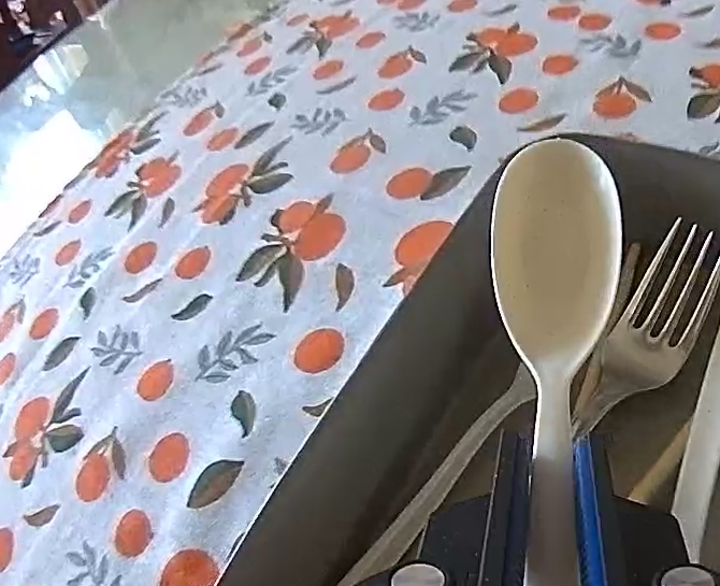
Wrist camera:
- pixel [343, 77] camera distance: 0.395 m.
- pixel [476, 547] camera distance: 0.090 m.
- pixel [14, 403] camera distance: 0.316 m.
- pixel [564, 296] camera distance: 0.141 m.
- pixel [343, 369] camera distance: 0.252 m.
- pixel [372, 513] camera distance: 0.199 m.
